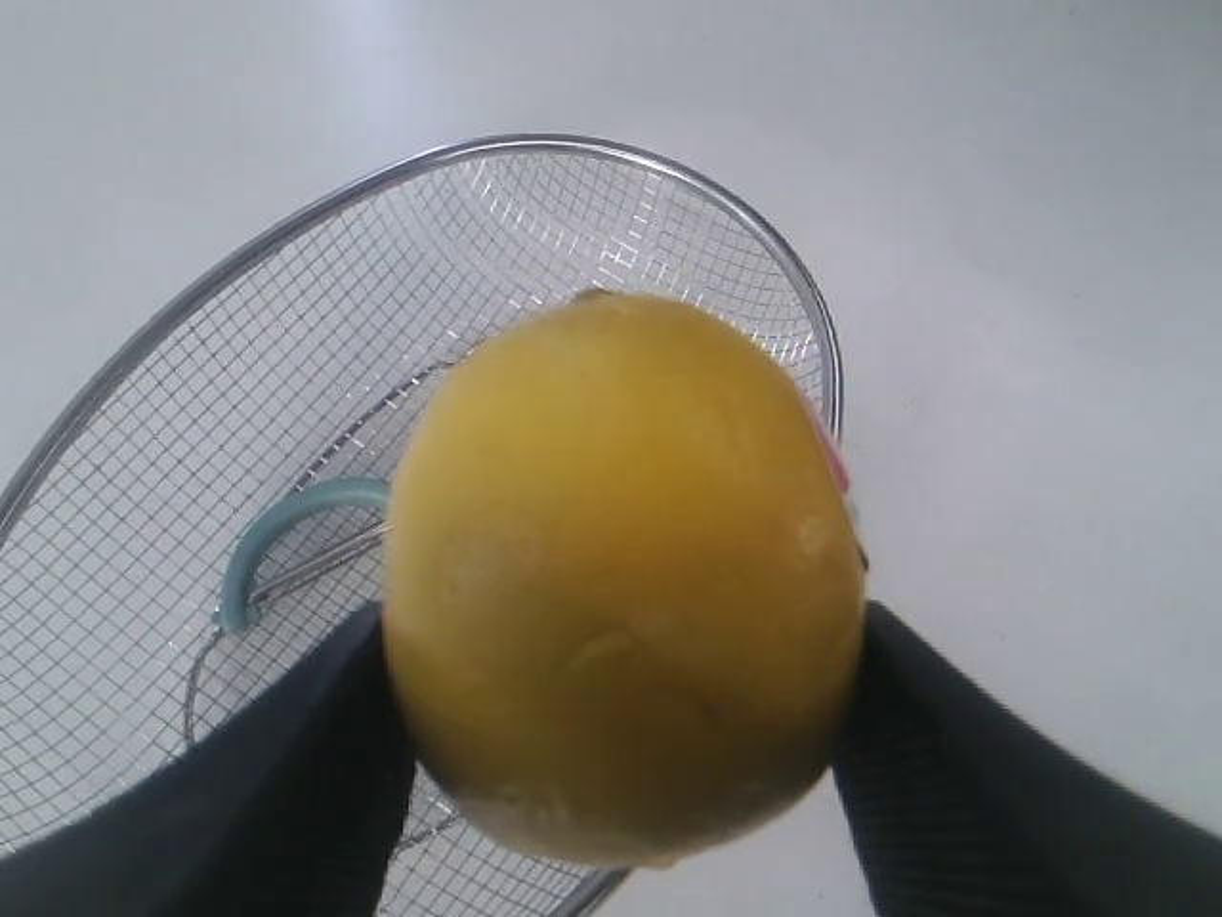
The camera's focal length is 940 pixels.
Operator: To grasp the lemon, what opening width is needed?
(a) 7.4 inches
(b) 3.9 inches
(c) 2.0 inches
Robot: c
